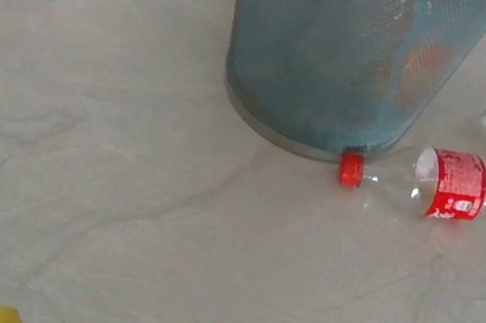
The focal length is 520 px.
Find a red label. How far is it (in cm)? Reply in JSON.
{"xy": [463, 171], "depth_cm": 46.2}
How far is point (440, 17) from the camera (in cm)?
37.1
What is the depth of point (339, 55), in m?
0.406
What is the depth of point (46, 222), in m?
0.406
